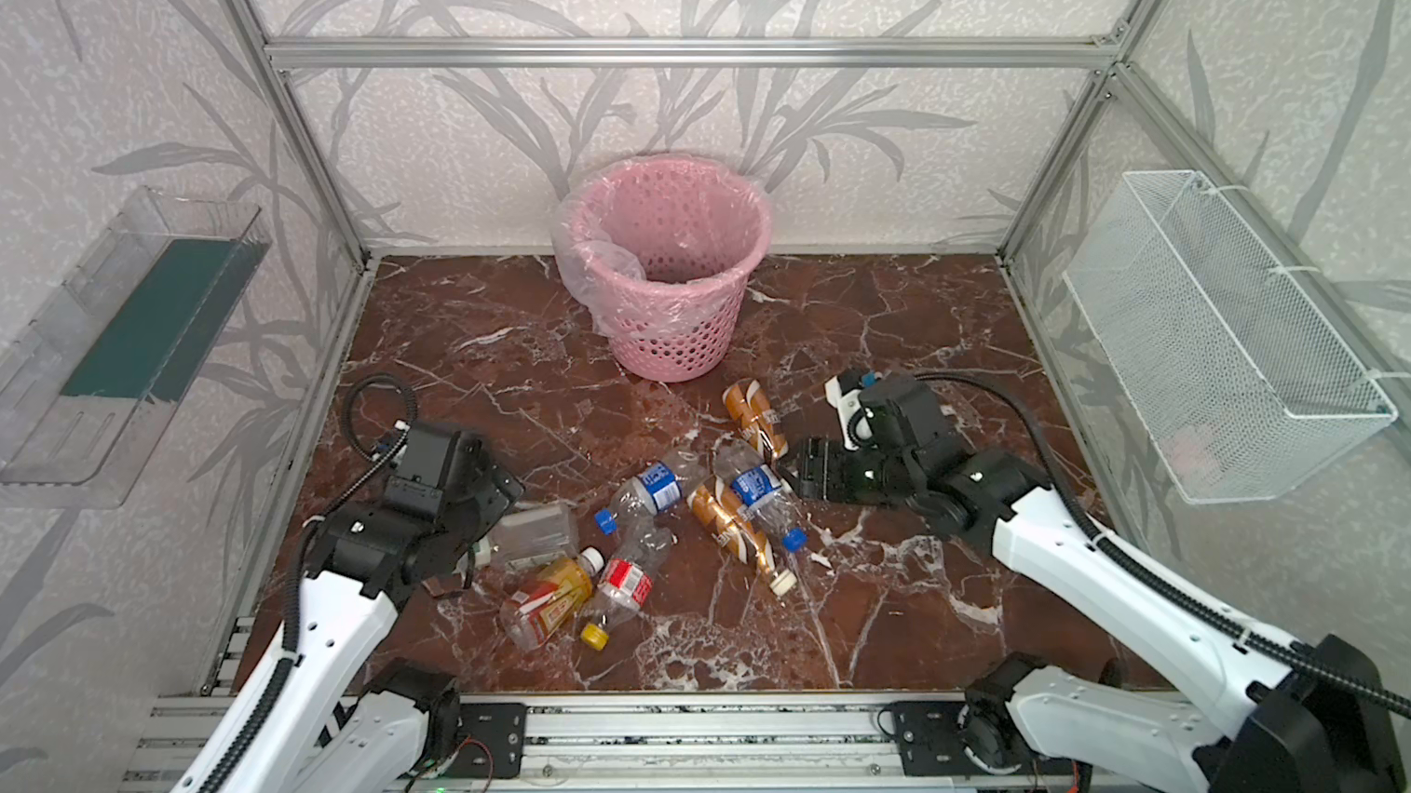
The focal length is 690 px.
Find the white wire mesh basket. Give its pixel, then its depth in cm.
(1206, 380), 81.7 cm
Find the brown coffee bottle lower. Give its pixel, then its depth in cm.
(711, 501), 87.3 cm
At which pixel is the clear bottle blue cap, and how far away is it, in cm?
(657, 489), 89.0 cm
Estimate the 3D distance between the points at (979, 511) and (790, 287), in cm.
66.8
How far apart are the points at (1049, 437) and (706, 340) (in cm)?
52.6
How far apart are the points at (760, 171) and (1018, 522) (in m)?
0.754
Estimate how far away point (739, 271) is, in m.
0.866
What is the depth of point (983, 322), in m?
1.146
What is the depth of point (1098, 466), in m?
1.023
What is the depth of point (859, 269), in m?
1.221
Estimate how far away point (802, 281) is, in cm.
120.5
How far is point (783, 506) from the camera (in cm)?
92.4
